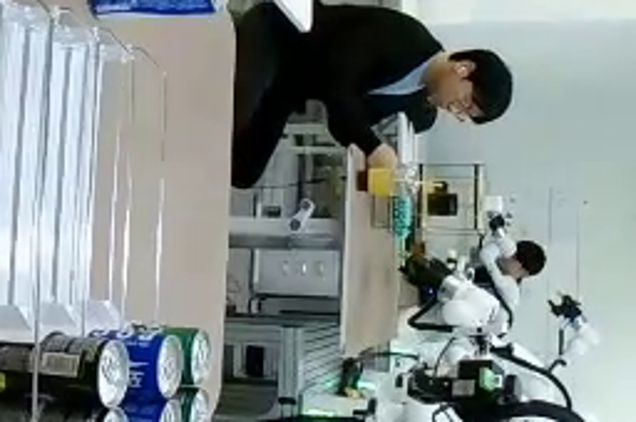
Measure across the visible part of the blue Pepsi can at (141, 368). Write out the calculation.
True size ~ 6.1 cm
Opposite edges: (137, 327), (145, 401)
Apparent size = sqrt((145 - 137)**2 + (401 - 327)**2) = 74 px
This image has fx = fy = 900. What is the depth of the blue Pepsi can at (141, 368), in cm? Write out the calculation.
Depth = focal length * true size / apparent size = 900 * 6.1 / 74 = 74.2 cm
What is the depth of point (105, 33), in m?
0.888
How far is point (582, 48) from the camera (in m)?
4.197
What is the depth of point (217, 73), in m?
1.229
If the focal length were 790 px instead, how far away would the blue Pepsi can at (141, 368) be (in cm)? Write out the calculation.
Depth = focal length * true size / apparent size = 790 * 6.1 / 74 = 65.1 cm
